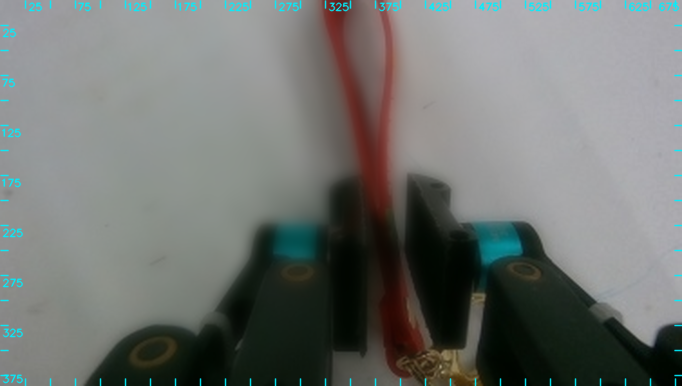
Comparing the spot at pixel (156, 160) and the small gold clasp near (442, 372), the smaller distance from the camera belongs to the small gold clasp near (442, 372).
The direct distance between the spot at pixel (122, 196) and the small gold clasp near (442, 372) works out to 9.3 centimeters.
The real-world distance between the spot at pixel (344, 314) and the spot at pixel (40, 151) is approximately 9.5 centimeters.
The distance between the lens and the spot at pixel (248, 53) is 11.5 centimeters.
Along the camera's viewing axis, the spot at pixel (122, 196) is 10.7 centimeters out.
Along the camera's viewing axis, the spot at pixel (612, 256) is 11.3 centimeters out.
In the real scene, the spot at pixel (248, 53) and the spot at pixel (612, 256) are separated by 12.1 centimeters, point to point.
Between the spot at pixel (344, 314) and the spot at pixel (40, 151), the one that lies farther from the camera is the spot at pixel (40, 151).
